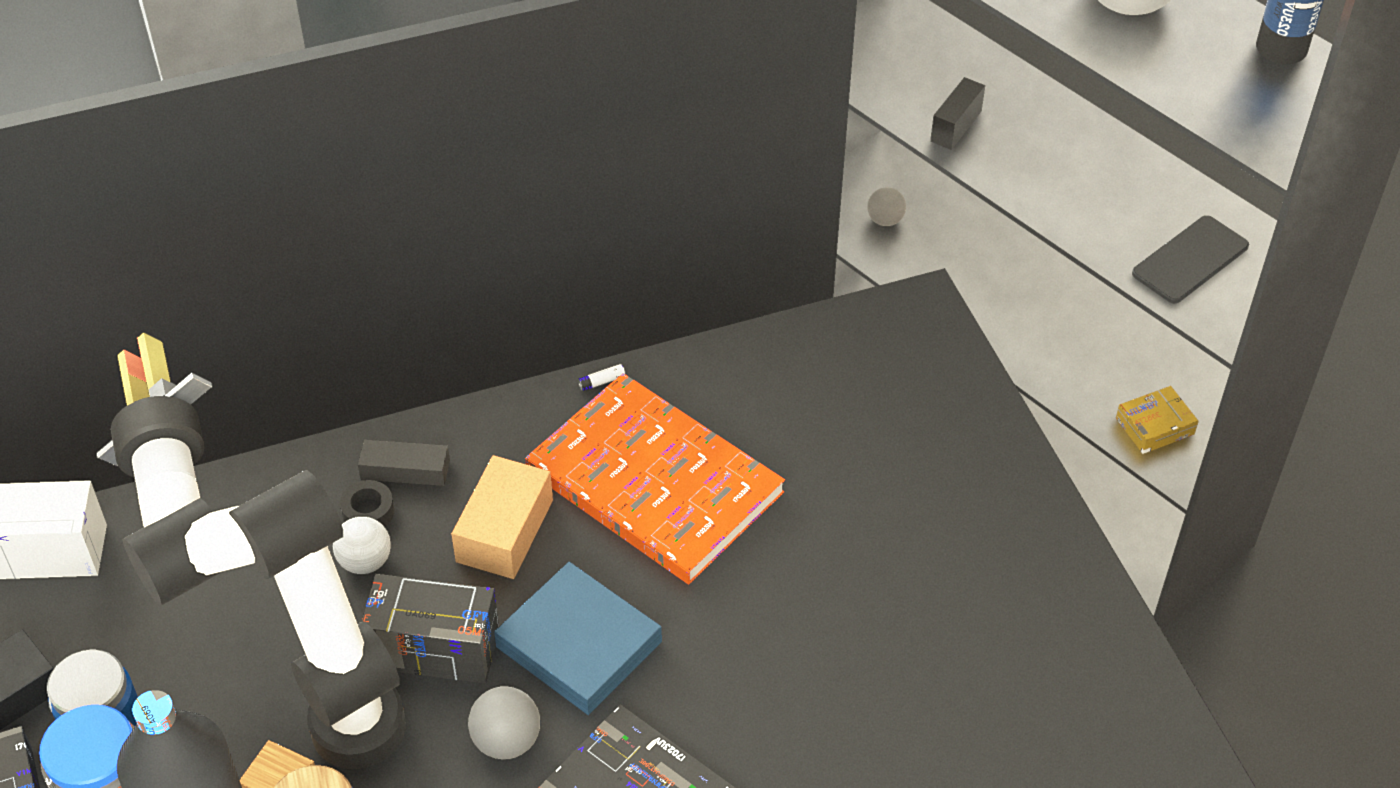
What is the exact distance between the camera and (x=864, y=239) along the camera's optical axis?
295.9 centimetres

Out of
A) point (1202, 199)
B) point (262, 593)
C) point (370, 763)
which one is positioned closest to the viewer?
point (370, 763)

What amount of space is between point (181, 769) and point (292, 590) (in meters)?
0.209

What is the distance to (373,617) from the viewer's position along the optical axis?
1907 millimetres

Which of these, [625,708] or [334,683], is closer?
[334,683]

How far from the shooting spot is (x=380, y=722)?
6.154 ft

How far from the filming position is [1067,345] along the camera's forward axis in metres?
2.827

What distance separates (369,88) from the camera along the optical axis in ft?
7.311

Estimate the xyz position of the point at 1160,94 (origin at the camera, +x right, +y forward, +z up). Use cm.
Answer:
(52.3, 230.0, 34.0)

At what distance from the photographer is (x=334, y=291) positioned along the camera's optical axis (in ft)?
8.003

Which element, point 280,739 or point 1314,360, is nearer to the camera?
point 280,739

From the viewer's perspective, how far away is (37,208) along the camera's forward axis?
86.34 inches

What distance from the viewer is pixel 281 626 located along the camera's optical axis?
1.985 meters

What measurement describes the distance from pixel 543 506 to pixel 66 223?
637 mm

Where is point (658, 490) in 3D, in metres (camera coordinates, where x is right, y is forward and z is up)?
(-0.042, 2.068, -0.099)

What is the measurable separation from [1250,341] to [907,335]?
44.8 centimetres

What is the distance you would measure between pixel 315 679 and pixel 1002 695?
648mm
